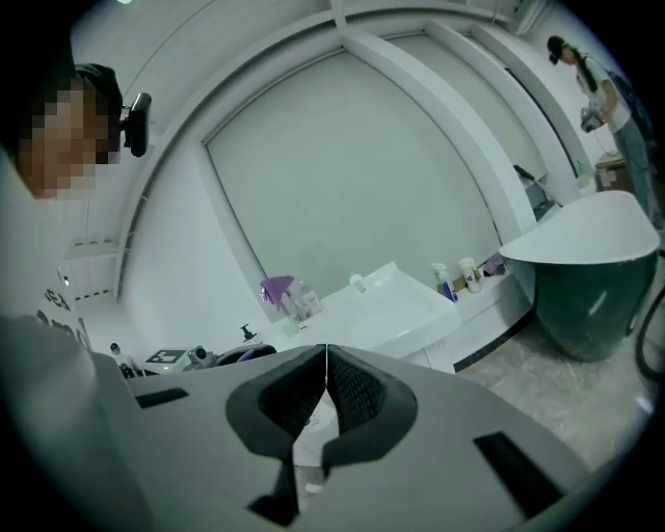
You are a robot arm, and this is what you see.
Prompt: the camera and point x=367, y=272 more than 2m apart? True or false?
Response: False

Prompt: Point x=275, y=320 vs point x=411, y=291: is the first one farther from the camera? True or false?
Response: True

Prompt: Depth to point x=453, y=273, please.
Response: 0.822m

Prompt: How far from the camera would you say point x=237, y=260 is?
Response: 0.890m

Prompt: How far apart, point to point, are point x=367, y=272 and point x=317, y=228?
Response: 0.407m

Prompt: i need the depth for point x=469, y=238
Response: 0.772m

